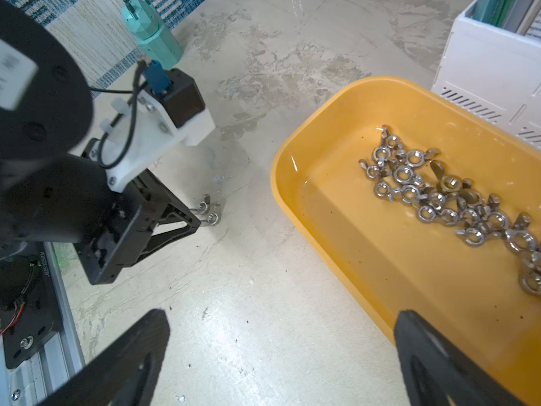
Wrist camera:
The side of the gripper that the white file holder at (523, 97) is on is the right.
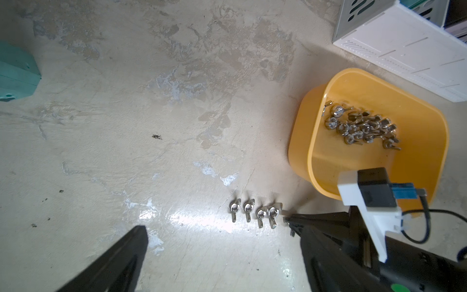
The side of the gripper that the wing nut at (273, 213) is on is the right.
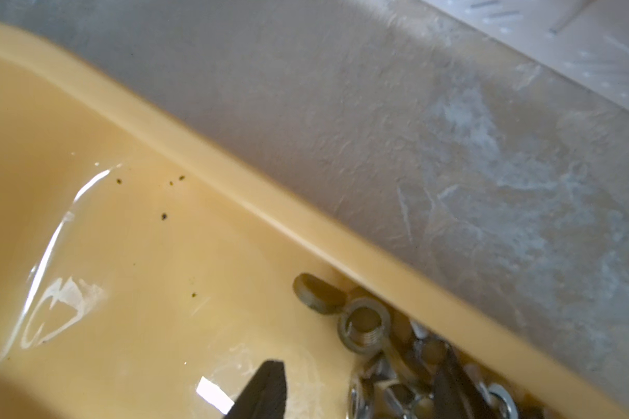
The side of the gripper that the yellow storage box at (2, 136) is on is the left.
